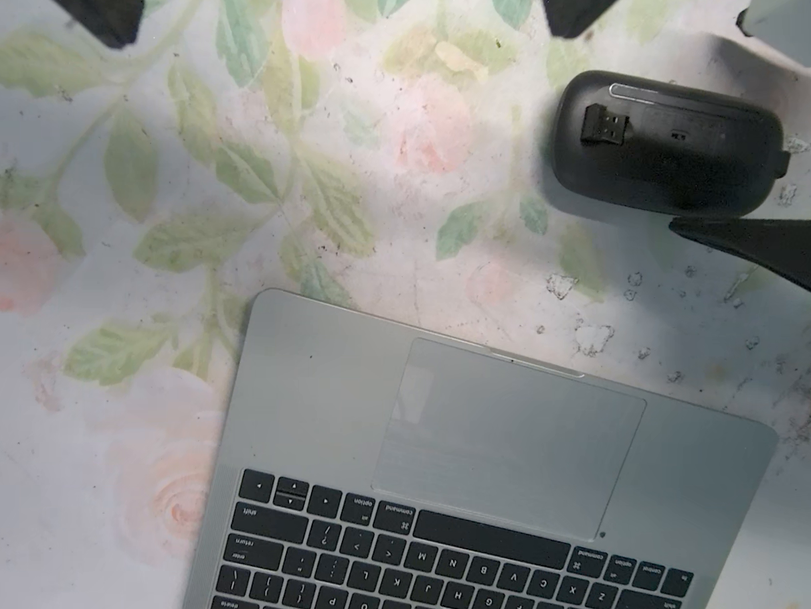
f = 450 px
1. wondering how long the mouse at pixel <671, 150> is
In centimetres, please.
11.8 cm
